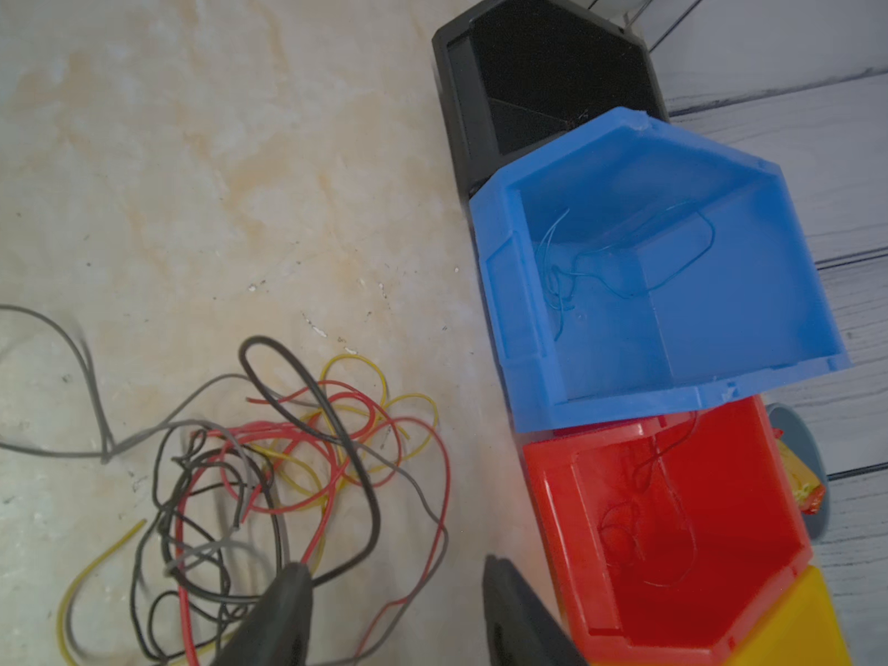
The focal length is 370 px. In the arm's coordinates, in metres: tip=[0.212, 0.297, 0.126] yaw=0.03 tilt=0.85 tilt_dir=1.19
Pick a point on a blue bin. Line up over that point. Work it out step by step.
Blue bin: pixel (656, 303)
Going straight down, the gripper lands at: (310, 519)
Gap right in the picture ≈ 0.311 m
Gap up in the picture ≈ 0.168 m
Picture right, in the arm's axes = (cos(yaw), sin(yaw)) = (cos(0.03), sin(0.03)) = (1.000, 0.030)
Picture up, in the arm's axes = (-sin(yaw), cos(yaw)) = (-0.030, 1.000)
Move = gap right * picture right + gap up * picture up = 0.311 * (1.000, 0.030) + 0.168 * (-0.030, 1.000) = (0.306, 0.177) m
Target = tip + move = (0.212, 0.297) + (0.306, 0.177) = (0.518, 0.474) m
Distance to move = sqrt(0.306^2 + 0.177^2) = 0.354 m
Already lined up (within 0.02 m)? 0.354 >= 0.02, so no
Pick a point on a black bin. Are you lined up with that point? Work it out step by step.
Black bin: pixel (538, 65)
Going straight down, the gripper lands at: (310, 519)
Gap right in the picture ≈ 0.148 m
Gap up in the picture ≈ 0.315 m
Picture right, in the arm's axes = (cos(yaw), sin(yaw)) = (cos(0.03), sin(0.03)) = (1.000, 0.030)
Picture up, in the arm's axes = (-sin(yaw), cos(yaw)) = (-0.030, 1.000)
Move = gap right * picture right + gap up * picture up = 0.148 * (1.000, 0.030) + 0.315 * (-0.030, 1.000) = (0.139, 0.319) m
Target = tip + move = (0.212, 0.297) + (0.139, 0.319) = (0.351, 0.616) m
Distance to move = sqrt(0.139^2 + 0.319^2) = 0.348 m
Lined up (within 0.02 m)? 0.348 >= 0.02, so no
